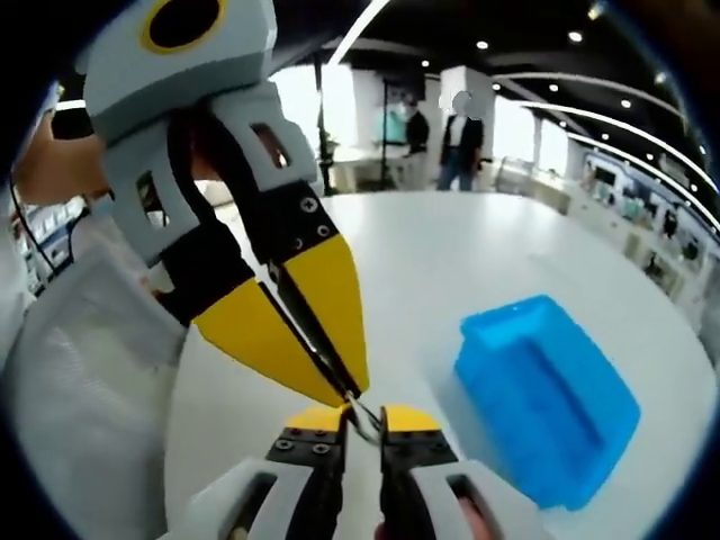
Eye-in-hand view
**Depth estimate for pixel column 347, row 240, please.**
Approximately 423 mm.

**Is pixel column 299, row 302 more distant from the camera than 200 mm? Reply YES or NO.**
NO.

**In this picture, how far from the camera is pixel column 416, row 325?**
Depth: 254 mm.

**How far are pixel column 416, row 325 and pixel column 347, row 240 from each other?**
About 229 mm.

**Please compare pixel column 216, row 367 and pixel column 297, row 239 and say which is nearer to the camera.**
It looks like pixel column 297, row 239 is nearer.

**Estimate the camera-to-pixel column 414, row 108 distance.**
Somewhere near 2260 mm.

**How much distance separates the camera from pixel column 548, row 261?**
Roughly 383 mm from the viewpoint.

